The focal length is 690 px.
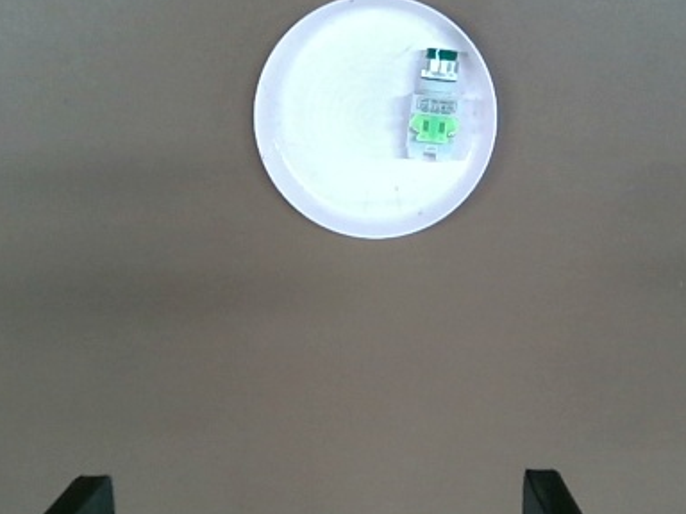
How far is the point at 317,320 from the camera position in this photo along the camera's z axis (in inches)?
23.18

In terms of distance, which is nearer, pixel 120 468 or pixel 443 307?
pixel 443 307

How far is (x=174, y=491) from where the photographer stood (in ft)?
2.11

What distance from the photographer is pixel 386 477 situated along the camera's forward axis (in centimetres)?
63.0

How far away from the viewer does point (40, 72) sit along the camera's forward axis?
0.54m

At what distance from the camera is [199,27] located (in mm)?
524

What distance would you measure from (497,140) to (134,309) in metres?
0.33

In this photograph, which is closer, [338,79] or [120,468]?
[338,79]

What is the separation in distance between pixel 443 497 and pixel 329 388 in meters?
0.15

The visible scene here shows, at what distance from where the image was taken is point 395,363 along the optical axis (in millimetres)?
597

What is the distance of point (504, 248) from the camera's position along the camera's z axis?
1.850 feet

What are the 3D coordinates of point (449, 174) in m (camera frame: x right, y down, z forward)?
(0.084, -0.066, 0.543)

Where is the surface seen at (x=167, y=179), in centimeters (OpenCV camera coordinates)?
(-14.1, -6.3, 55.9)

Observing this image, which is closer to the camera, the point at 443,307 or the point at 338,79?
the point at 338,79

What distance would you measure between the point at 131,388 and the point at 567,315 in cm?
38.0

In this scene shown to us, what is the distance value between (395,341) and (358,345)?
32 mm

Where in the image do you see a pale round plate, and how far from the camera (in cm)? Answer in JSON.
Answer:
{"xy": [326, 132], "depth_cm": 54.1}

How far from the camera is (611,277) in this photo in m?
0.57
